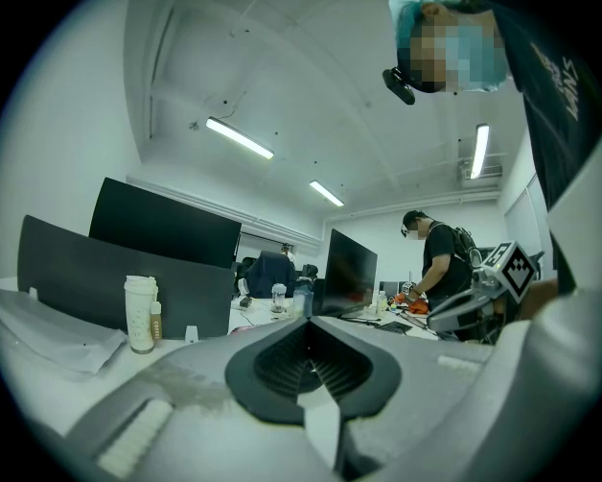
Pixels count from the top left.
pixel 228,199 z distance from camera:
2.96m.
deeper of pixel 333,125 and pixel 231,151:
Pixel 231,151.
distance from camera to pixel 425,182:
2.73m.
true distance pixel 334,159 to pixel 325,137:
0.57m.
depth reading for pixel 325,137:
2.35m.
